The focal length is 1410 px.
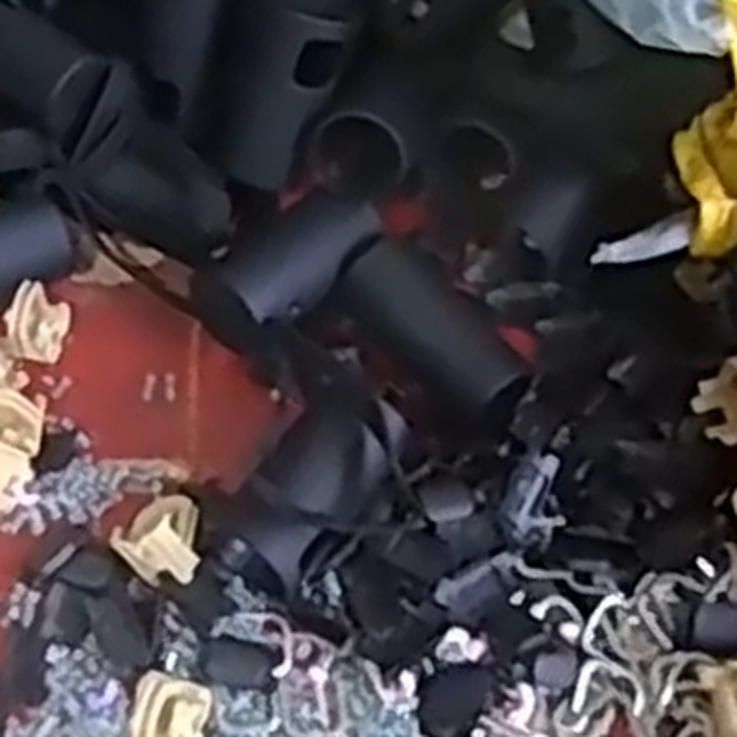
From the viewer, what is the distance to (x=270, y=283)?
43.5cm

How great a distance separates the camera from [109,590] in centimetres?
41.4

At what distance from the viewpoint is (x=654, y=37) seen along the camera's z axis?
377 millimetres

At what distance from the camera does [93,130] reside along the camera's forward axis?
0.44m

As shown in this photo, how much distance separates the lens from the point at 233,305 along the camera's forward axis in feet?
1.41

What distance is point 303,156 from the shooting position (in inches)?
17.53

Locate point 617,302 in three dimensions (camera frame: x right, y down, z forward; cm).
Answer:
(8.1, -2.2, 47.3)

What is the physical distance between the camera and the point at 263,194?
45.3 centimetres

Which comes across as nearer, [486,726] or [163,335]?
[486,726]

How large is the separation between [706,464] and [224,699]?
6.09 inches

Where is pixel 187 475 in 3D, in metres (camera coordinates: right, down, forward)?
(-0.056, 0.033, 0.436)

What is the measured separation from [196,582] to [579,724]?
114mm

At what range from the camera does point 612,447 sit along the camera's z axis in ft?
1.42

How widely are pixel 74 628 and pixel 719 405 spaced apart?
0.20 metres

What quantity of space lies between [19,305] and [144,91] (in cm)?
8.3

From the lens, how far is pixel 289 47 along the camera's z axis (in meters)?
0.43

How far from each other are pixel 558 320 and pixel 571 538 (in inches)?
3.03

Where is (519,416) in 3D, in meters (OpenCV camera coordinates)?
(0.045, 0.014, 0.437)

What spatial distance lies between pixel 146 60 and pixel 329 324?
10.5 cm

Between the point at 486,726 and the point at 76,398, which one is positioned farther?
the point at 76,398
